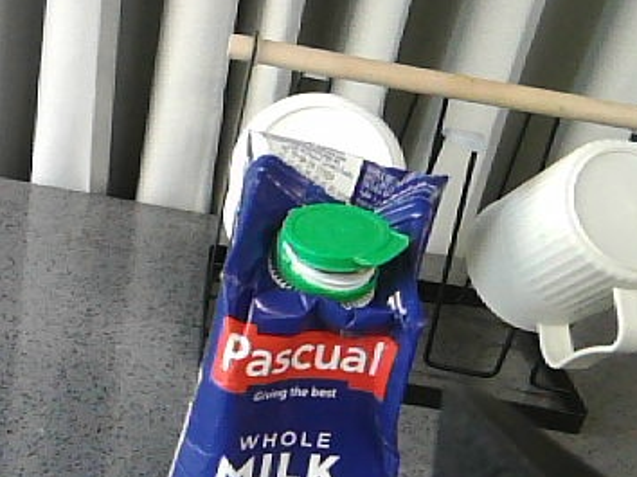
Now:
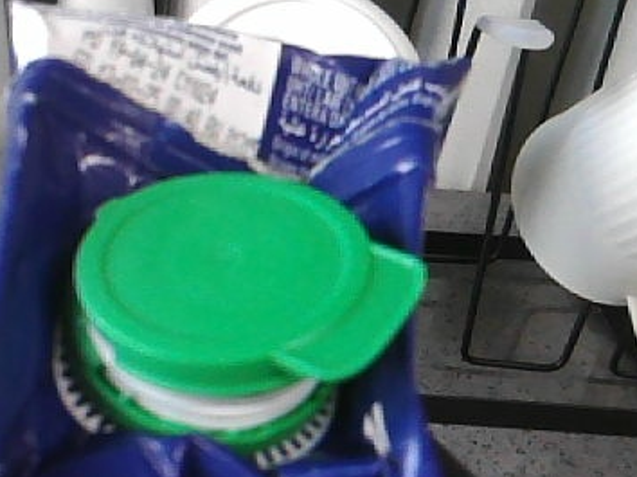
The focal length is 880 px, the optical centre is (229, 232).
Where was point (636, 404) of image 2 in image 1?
[546, 405]
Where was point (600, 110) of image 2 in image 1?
[518, 196]
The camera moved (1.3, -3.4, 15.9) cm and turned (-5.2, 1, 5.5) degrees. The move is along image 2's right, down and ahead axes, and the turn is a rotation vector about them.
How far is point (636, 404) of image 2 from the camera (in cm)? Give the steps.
Same point in image 1: (546, 405)
Lens distortion: small
Corrected for the turn = (546, 405) rotated by (5.2, -1, -5.5) degrees = (536, 293)
Disparity in y = 293 - 404 = -111 px
Pixels from centre = 293 - 232 = 61 px
Depth = (focal length * move down - pixels from centre * move ahead) / disparity = (880 * (-3.4) - 61 * 15.9) / (-111) = (-2992 - 969.9) / (-111) = -3961.9 / (-111) = 35.7 cm
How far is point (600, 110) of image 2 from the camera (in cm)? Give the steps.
Same point in image 1: (518, 196)
Lens distortion: small
Corrected for the turn = (518, 196) rotated by (5.2, -1, -5.5) degrees = (495, 89)
Disparity in x = 495 - 600 = -105 px
Pixels from centre = 495 - 229 = 266 px
Depth = (focal length * move right - pixels from centre * move ahead) / disparity = (880 * 1.3 - 266 * 15.9) / (-105) = (1144 - 4229.4) / (-105) = -3085.4 / (-105) = 29.4 cm
